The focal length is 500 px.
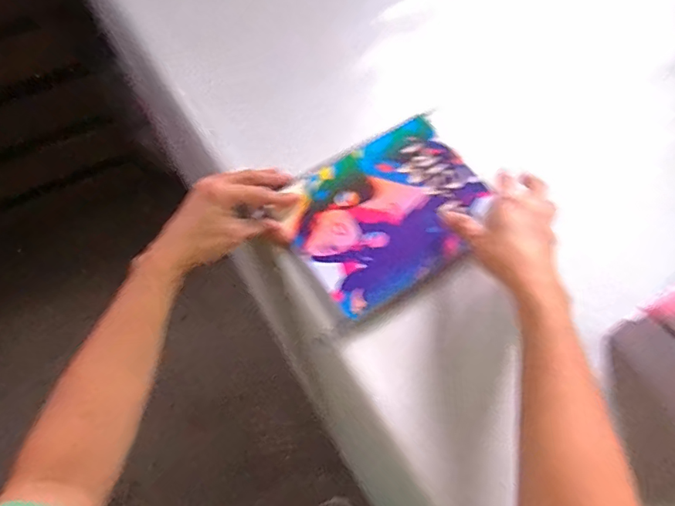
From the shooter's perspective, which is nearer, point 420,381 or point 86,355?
point 86,355

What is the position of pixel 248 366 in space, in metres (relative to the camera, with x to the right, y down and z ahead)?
(-0.217, 0.277, 1.216)

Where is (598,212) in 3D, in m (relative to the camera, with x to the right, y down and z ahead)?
(0.287, -0.044, 0.549)

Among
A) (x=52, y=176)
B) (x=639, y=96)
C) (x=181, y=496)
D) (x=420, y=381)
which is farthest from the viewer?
(x=52, y=176)

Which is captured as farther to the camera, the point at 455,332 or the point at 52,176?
the point at 52,176

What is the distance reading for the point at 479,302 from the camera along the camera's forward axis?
0.466m

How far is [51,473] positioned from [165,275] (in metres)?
0.162

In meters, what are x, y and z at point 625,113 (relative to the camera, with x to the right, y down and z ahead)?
(0.338, -0.164, 0.588)

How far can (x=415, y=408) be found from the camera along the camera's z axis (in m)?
0.424

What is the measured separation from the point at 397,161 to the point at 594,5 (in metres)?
0.368

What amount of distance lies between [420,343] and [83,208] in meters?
1.175

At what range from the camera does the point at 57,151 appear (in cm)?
123.6

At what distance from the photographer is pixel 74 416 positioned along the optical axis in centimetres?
36.1

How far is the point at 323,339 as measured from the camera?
43.4cm

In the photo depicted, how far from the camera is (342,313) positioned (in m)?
0.439

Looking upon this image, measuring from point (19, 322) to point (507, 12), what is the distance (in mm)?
1382

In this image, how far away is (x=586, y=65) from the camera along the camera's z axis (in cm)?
61.7

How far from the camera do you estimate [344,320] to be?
43.8cm

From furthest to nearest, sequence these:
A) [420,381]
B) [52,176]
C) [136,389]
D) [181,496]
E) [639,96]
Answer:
[52,176]
[181,496]
[639,96]
[420,381]
[136,389]

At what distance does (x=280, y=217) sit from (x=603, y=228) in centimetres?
34.7

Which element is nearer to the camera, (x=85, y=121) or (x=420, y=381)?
(x=420, y=381)

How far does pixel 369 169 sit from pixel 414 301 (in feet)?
0.469

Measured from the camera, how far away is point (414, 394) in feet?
1.408
